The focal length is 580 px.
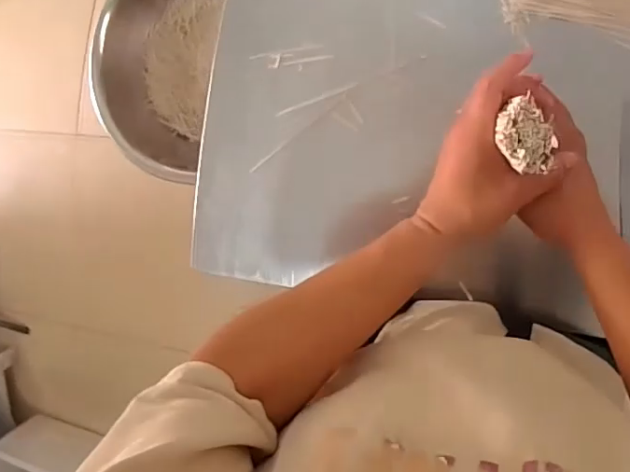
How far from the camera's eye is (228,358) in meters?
0.407

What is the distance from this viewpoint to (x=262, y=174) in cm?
70.4

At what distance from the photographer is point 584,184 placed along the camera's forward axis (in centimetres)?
46.1

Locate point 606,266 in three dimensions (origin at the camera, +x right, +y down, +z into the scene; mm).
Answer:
(235, 23, 424)

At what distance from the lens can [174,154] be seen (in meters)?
1.535

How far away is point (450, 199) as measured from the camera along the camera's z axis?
43.8 centimetres

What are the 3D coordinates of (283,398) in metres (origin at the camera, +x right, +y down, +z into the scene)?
(-0.026, 0.116, 0.407)

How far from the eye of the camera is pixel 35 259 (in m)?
1.666

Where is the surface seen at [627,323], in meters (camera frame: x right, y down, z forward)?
(0.247, 0.068, 0.406)

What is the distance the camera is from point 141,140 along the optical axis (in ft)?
5.051

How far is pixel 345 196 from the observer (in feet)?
2.245

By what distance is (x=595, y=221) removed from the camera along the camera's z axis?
0.448m
